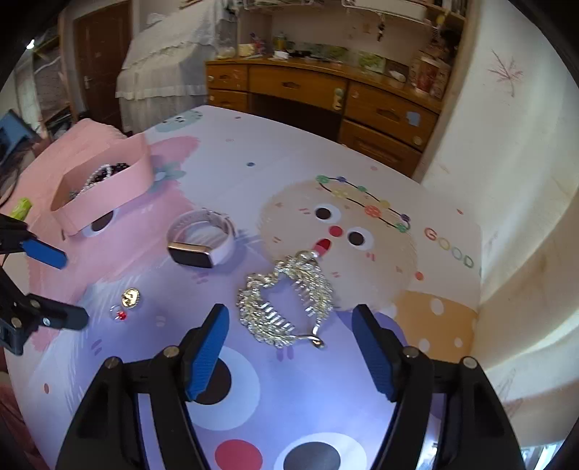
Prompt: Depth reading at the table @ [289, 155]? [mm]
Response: 303 millimeters.

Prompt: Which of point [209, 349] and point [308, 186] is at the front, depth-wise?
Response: Going with point [209, 349].

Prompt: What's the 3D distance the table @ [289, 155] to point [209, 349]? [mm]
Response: They're about 288 millimeters apart.

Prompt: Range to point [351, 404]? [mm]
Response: Roughly 127 millimeters.

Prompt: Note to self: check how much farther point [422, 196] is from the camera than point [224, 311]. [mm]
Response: 174 millimeters, approximately.

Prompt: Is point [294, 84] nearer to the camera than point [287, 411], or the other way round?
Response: Should be point [287, 411].

